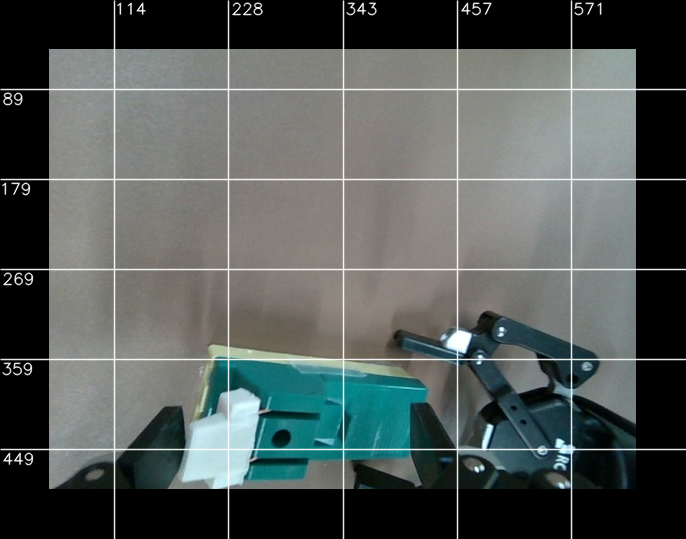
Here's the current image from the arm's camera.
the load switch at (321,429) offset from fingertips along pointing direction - 0.7 in.
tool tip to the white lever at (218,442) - 1.4 in.
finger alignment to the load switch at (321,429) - 0.4 in right / 0.7 in down.
